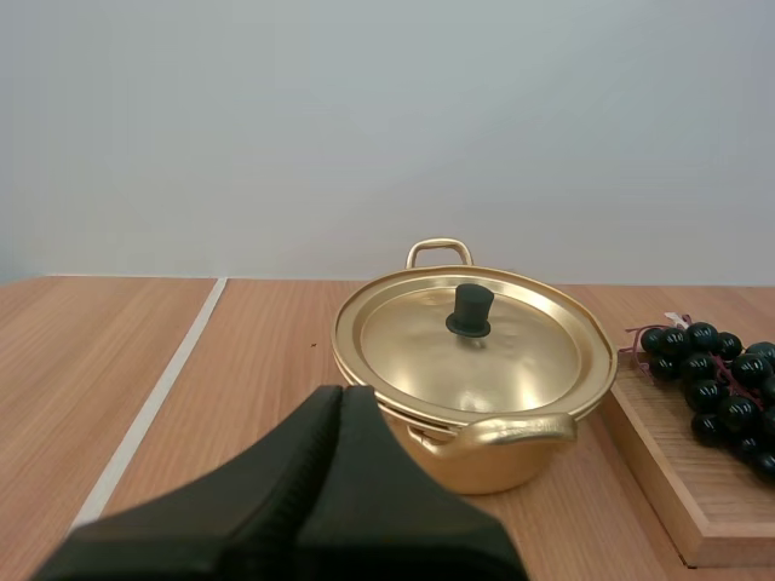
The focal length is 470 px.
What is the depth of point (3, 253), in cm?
46.6
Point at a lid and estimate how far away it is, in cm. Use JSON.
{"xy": [464, 344], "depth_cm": 27.2}
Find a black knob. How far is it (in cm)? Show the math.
Position in the image: (475, 299)
Opposite edges: (467, 335), (472, 283)
Size in the image = √((472 − 467)² + (335 − 283)²) = 52 px
Actual size ≈ 3.1 cm
Distance from the camera = focal length × actual size ÷ size in the image = 470 × 3.1 ÷ 52 = 28.0 cm
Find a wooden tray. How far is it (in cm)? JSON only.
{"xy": [715, 508], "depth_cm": 25.9}
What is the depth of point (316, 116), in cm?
41.5
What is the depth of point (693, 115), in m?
0.427
